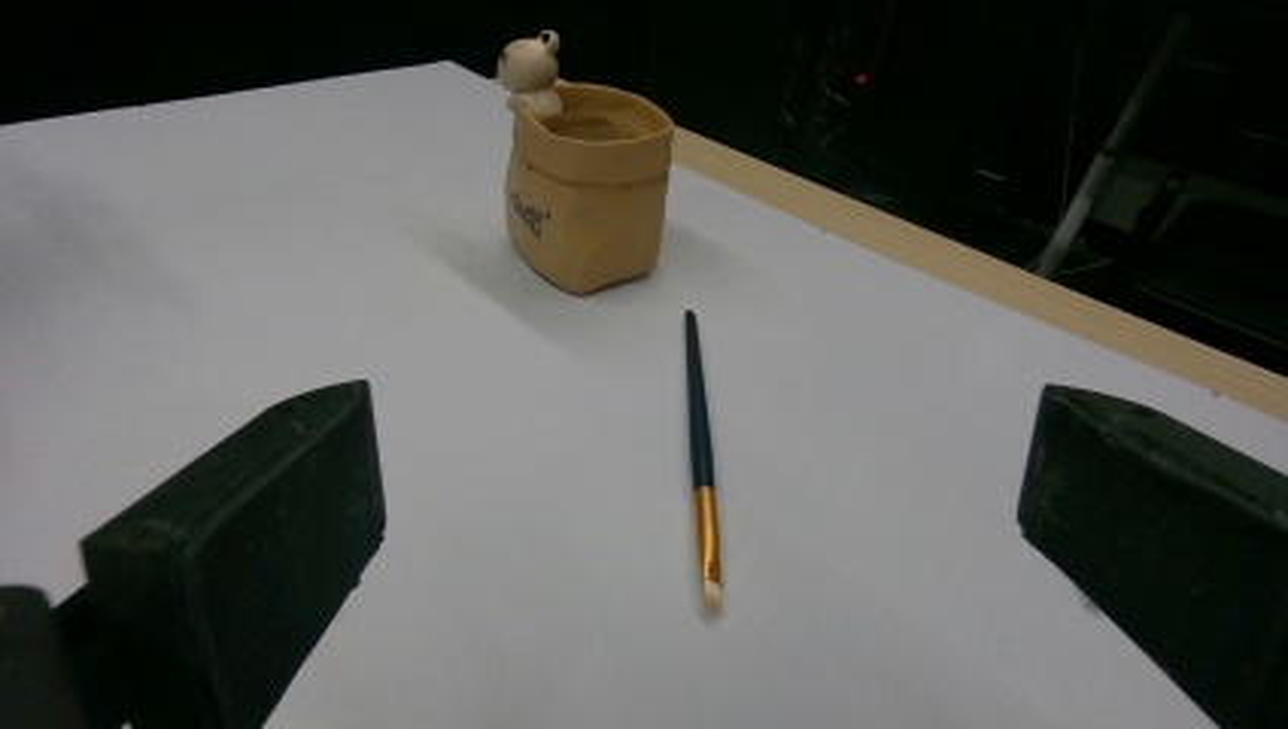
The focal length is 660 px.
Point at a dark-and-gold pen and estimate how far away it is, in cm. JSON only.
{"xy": [700, 423], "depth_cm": 24.4}
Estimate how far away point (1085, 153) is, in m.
1.48
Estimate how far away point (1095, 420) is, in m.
0.08
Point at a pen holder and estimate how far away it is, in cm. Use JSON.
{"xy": [587, 174], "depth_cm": 27.6}
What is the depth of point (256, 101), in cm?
47.9
